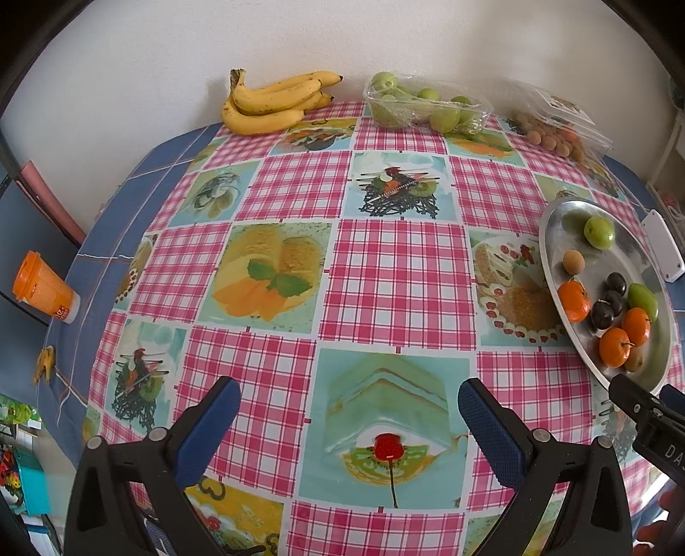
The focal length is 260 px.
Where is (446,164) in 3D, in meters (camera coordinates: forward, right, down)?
(0.276, 0.122, -0.168)

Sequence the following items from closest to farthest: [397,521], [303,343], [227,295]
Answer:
[397,521] → [303,343] → [227,295]

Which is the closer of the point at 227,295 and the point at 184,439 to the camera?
the point at 184,439

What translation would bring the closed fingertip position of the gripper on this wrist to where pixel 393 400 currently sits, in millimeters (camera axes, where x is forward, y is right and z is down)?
(42, 33, 35)

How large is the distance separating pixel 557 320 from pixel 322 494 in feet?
0.783

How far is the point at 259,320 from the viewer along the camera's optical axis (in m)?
0.212

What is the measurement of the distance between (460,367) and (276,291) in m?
0.162

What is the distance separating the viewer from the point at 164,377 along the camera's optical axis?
0.647 feet

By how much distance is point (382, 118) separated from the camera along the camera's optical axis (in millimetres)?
304

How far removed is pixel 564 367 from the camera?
0.161m

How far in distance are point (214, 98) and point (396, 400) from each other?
2.103 ft

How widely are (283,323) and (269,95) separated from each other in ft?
1.244

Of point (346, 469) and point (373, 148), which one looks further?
point (373, 148)

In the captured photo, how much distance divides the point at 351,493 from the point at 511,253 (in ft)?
0.804

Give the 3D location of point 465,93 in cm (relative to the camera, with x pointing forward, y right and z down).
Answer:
(31.5, 20.6, -36.1)

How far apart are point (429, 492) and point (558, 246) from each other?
0.864ft

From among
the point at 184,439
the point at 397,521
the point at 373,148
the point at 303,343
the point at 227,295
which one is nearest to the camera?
the point at 184,439

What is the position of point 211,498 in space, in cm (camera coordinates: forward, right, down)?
(14.6, -10.9, 15.9)

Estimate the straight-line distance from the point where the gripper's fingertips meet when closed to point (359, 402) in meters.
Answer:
0.058

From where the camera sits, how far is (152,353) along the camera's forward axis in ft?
0.685

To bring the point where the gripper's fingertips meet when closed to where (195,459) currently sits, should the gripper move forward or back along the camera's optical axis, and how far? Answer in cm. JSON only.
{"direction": "back", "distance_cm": 6.8}

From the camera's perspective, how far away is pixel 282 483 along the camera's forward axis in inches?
5.96

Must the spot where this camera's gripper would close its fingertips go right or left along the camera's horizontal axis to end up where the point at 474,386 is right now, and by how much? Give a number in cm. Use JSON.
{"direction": "right", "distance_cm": 5.1}

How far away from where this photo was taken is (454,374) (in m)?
0.176

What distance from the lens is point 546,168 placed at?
263 mm

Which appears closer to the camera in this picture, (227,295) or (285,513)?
(285,513)

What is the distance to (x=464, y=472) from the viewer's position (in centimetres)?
14.1
